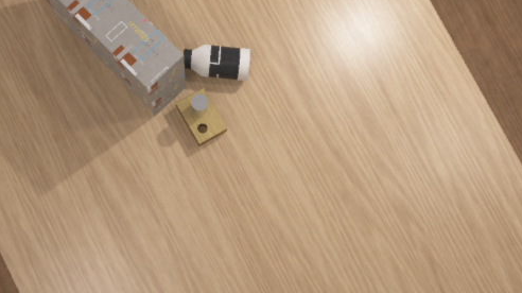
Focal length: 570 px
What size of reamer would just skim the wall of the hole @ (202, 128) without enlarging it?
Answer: 1.6 centimeters
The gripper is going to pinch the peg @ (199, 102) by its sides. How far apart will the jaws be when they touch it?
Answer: 2.5 centimeters
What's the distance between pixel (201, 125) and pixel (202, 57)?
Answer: 10.6 centimeters
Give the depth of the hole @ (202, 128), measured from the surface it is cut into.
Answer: 2.5 centimeters
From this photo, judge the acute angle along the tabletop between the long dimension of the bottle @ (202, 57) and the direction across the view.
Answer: 4°
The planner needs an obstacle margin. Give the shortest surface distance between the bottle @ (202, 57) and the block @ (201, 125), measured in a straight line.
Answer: 1.9 centimeters
